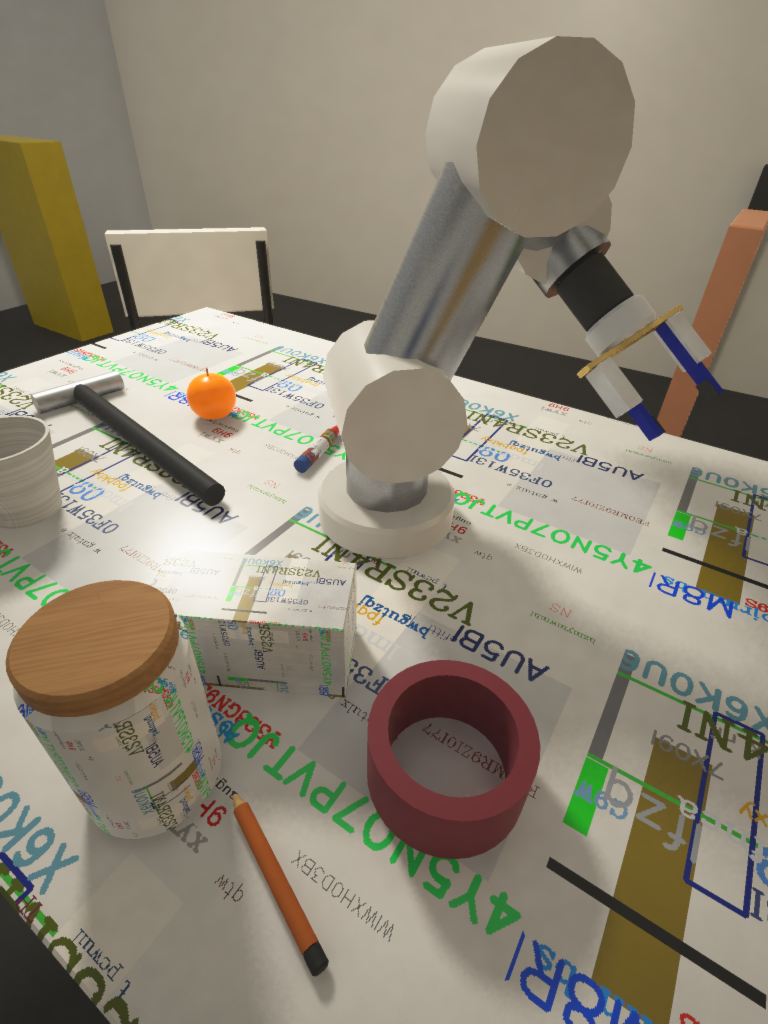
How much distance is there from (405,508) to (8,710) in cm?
33.6

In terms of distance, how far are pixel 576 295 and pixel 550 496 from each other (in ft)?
0.687

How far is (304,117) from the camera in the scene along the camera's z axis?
10.334 feet

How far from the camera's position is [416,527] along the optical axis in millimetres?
486

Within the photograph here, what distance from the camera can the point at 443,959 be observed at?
0.270m

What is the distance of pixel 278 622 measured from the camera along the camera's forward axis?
1.128ft

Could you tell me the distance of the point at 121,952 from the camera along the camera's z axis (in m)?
0.269

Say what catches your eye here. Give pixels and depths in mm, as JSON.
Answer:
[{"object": "pen", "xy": [280, 888], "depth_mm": 284}, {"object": "jar", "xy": [118, 705], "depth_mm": 243}]

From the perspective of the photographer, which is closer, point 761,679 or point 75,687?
point 75,687

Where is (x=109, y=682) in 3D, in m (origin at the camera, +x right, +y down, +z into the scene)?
(-0.119, 0.074, 0.235)

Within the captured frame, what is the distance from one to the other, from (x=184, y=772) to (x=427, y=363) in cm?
31.7

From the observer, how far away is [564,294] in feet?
1.877

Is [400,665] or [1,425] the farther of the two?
[1,425]

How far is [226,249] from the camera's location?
1519mm

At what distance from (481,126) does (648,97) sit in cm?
280.6

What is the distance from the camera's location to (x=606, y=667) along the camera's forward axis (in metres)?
0.412

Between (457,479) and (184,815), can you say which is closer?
(184,815)

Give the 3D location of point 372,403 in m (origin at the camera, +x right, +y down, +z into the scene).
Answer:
(-0.009, -0.082, 0.411)
